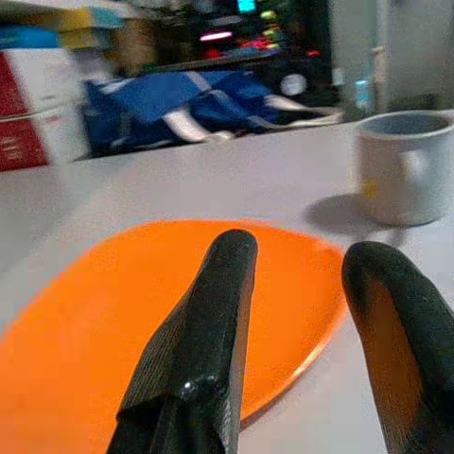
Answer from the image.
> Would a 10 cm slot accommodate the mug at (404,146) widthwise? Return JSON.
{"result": true}
